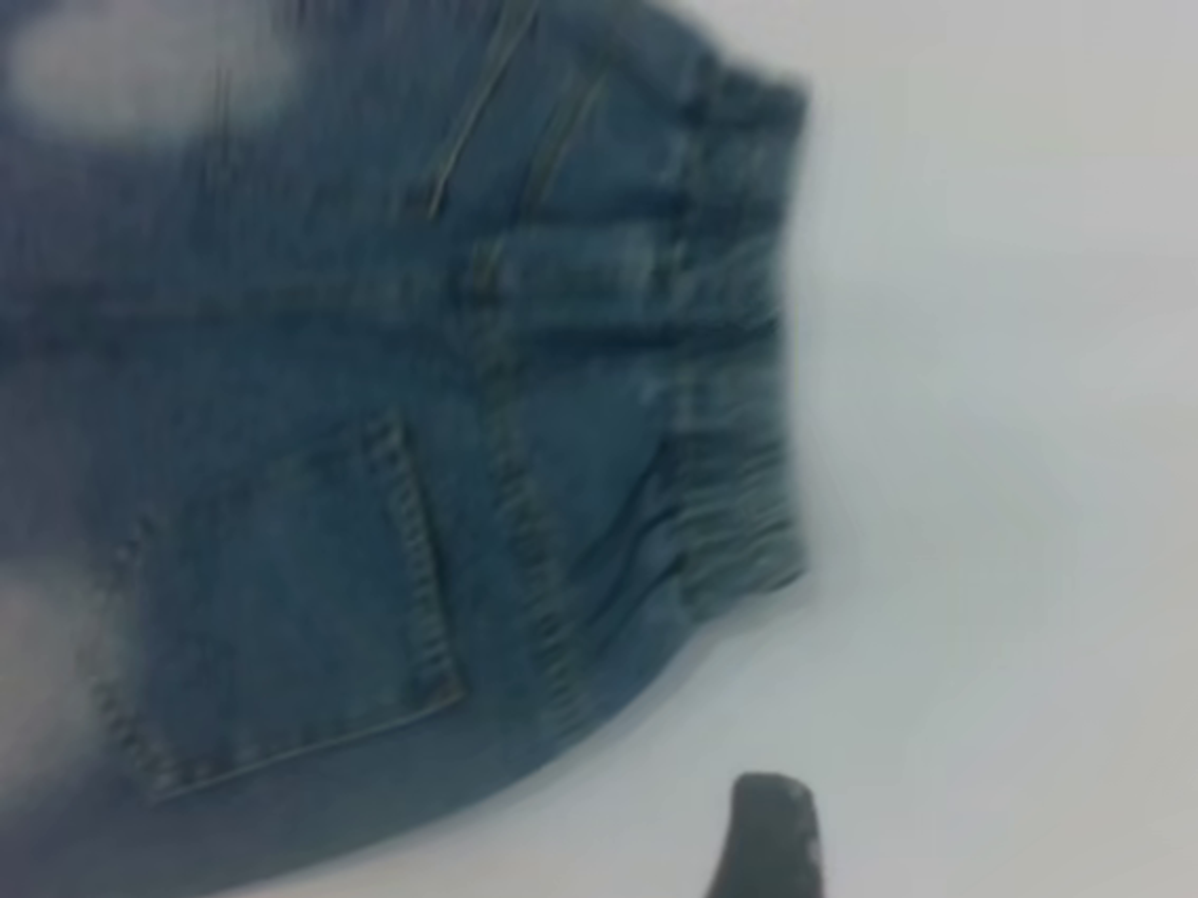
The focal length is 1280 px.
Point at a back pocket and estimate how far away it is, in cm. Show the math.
Position in the image: (279, 611)
Edges: (91, 665), (434, 559)
Apparent size = √((434 − 91)² + (665 − 559)²) = 359 px
True size ≈ 13.6 cm
Distance = focal length × true size / apparent size = 1280 × 13.6 / 359 = 48.5 cm
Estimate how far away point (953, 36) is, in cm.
53.4
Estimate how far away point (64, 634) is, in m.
0.488
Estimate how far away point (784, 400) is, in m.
0.476
